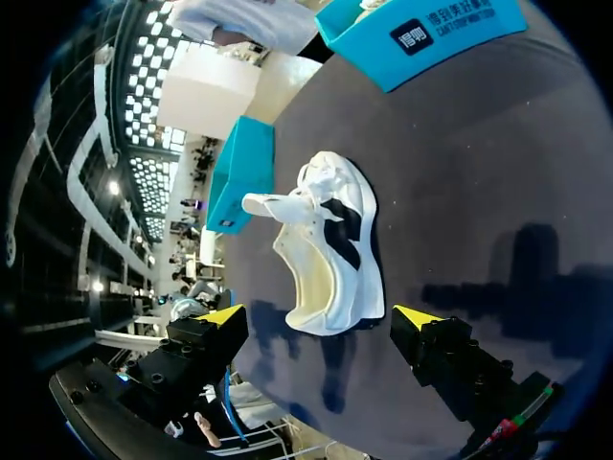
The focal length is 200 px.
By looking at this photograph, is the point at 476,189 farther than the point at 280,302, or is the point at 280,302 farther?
the point at 280,302

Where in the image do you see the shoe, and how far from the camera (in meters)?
[330,244], 0.234 meters

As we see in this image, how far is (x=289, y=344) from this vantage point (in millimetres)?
422

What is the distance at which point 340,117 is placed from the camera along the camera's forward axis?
372mm

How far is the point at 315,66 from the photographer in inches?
87.07

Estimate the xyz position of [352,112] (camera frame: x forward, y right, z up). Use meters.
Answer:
(0.344, 0.066, 0.245)

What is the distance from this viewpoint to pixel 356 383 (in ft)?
0.86

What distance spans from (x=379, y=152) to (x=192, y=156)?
807.5 centimetres

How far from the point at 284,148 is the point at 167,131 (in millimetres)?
7409

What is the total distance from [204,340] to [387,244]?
24.7 centimetres

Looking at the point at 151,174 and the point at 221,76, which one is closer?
the point at 221,76

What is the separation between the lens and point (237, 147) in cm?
52.4

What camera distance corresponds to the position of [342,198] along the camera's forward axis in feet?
0.90

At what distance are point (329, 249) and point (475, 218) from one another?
0.17m

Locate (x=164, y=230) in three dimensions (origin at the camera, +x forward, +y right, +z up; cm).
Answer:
(557.9, -550.5, 17.8)

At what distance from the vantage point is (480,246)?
167mm

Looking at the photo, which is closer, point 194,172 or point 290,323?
point 290,323

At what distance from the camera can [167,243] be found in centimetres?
560.1
